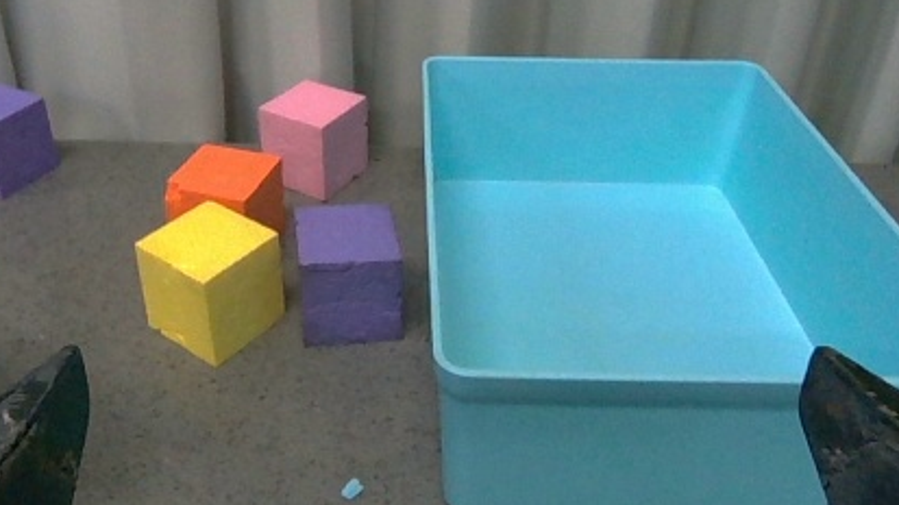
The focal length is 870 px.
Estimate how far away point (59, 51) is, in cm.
71.5
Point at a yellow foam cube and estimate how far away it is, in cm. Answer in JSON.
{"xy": [212, 264], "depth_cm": 47.5}
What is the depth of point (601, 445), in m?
0.366
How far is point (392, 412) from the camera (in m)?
0.462
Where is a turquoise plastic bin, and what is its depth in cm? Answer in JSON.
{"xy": [651, 236], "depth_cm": 60.2}
